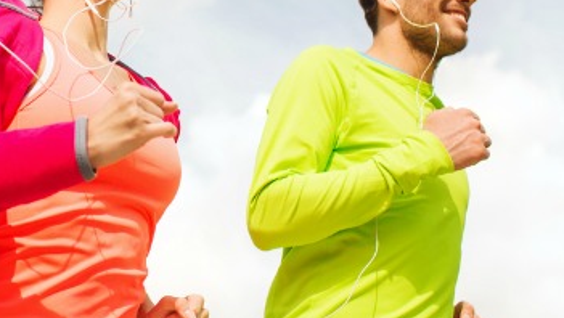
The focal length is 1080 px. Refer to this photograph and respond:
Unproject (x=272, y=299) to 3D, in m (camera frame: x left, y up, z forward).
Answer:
(0.04, -0.57, 4.38)

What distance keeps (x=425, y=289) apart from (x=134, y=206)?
1.37 metres

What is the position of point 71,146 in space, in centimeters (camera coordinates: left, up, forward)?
(54, 3, 273)

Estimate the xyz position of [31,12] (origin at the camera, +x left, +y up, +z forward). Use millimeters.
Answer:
(847, 497, 3595)

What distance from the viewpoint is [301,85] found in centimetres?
446

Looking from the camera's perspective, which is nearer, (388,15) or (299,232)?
(299,232)

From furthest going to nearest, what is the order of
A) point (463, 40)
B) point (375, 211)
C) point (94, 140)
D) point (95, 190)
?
point (463, 40), point (375, 211), point (95, 190), point (94, 140)

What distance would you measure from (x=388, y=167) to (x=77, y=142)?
5.17 feet

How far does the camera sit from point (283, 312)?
4265mm

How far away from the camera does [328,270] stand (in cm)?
425

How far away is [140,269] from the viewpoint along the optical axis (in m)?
3.40

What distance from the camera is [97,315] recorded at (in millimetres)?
3149

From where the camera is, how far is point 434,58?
5.07m

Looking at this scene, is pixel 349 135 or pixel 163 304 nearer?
pixel 163 304

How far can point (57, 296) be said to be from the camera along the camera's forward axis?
3071 mm

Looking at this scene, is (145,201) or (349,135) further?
(349,135)

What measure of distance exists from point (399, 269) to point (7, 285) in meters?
1.71

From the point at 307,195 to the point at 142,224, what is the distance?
792mm

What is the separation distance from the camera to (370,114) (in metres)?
4.55

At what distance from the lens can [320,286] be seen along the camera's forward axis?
4.22m

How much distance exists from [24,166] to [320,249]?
180cm

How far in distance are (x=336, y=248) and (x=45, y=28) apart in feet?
4.77

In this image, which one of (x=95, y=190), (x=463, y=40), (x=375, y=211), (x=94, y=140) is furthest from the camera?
(x=463, y=40)
